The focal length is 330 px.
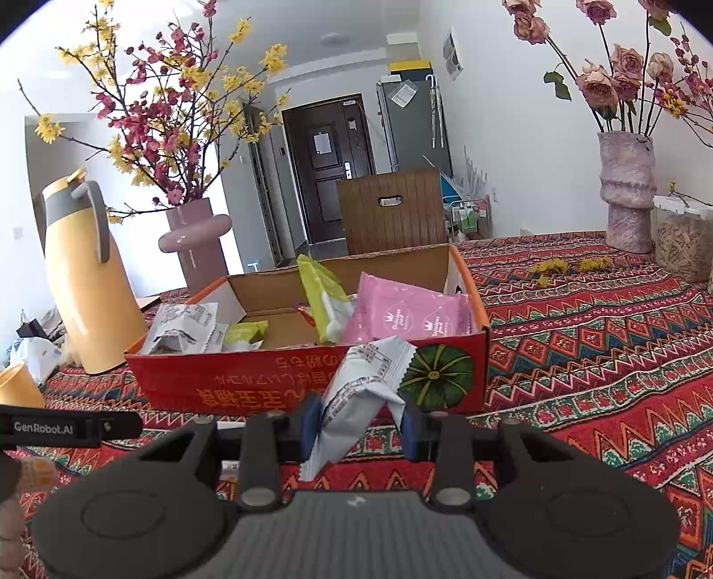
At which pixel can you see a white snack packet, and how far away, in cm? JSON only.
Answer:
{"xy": [361, 392], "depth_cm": 11.9}

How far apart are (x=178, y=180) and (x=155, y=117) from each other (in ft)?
0.421

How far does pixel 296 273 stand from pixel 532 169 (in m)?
1.220

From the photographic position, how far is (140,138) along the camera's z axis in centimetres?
38.4

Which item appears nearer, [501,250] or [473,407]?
[473,407]

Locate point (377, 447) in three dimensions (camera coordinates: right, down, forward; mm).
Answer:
(14, 87, 219)

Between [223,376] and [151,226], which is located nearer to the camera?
[223,376]

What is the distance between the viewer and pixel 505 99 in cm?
118.4

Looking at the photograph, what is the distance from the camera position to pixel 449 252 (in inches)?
15.28

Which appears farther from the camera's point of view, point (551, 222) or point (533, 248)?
point (551, 222)

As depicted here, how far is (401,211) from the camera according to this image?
1168mm

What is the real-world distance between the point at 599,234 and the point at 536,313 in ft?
1.604

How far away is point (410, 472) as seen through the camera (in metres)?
0.193

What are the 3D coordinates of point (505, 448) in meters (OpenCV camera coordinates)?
(0.039, 0.033, 0.076)

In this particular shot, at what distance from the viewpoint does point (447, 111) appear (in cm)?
234.4

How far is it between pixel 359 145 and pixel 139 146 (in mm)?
4452

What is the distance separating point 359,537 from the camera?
0.149 ft

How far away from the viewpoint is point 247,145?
308.7 cm

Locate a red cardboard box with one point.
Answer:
[312,383]
